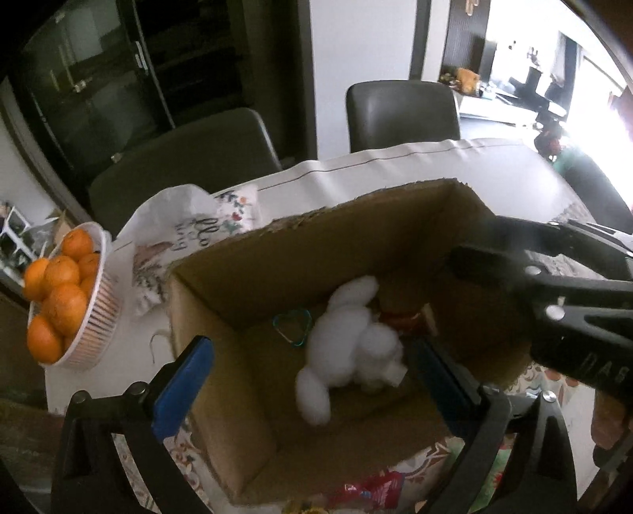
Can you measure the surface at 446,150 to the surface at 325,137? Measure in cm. 97.7
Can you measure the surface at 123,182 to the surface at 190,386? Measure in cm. 42.4
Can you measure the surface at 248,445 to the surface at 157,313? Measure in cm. 23.0
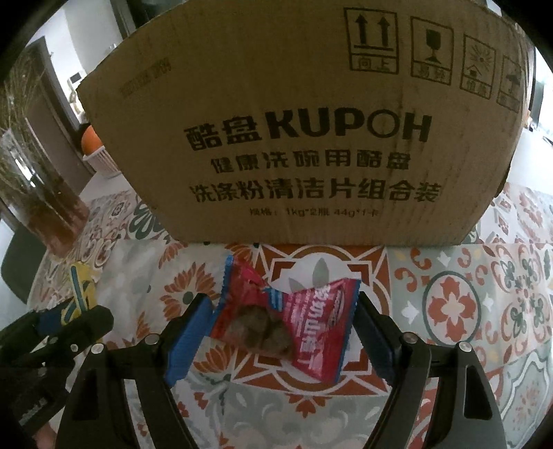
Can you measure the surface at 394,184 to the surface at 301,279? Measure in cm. 8.1
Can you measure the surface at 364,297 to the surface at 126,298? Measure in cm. 19.2
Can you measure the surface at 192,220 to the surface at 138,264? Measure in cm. 9.1
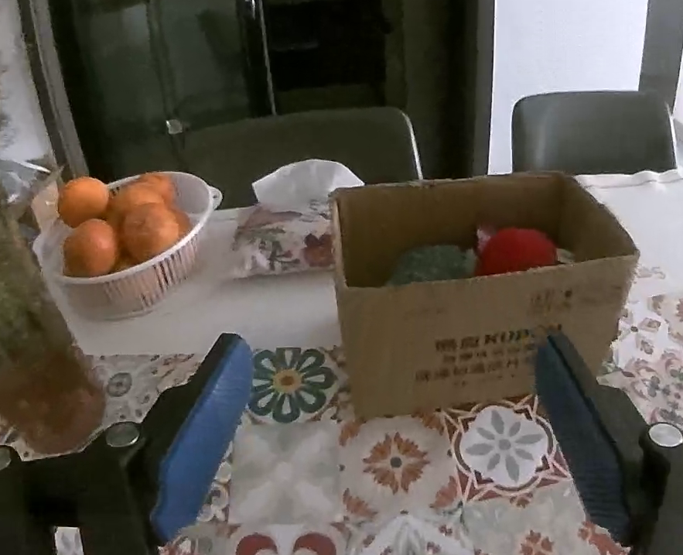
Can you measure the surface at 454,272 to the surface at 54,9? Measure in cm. 167.5
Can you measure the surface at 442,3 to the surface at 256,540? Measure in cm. 163.8
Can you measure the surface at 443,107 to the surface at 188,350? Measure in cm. 147.7
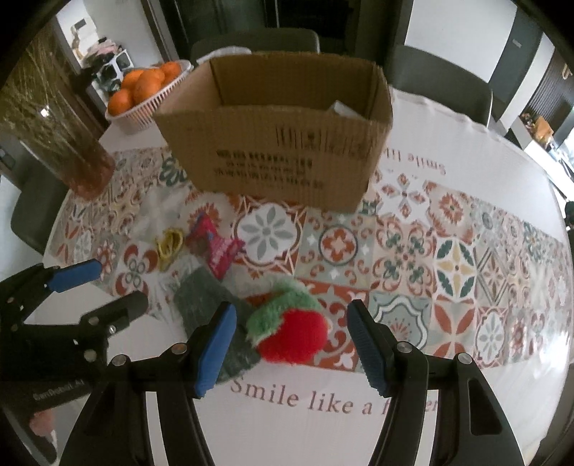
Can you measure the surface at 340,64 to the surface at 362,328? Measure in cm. 28.7
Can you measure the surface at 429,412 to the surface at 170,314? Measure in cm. 37.3
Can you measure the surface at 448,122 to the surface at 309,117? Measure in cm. 45.6
